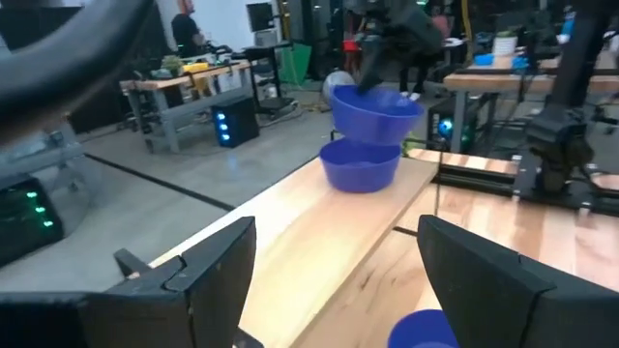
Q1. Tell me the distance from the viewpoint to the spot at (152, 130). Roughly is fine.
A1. Approximately 375 cm.

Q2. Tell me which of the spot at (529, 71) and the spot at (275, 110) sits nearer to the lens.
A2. The spot at (529, 71).

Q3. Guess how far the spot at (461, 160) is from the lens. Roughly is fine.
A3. Approximately 84 cm.

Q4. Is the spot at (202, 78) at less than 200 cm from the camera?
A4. No.

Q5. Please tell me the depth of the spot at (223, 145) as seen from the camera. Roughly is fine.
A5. Approximately 372 cm.

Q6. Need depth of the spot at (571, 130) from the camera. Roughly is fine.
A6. Approximately 54 cm.

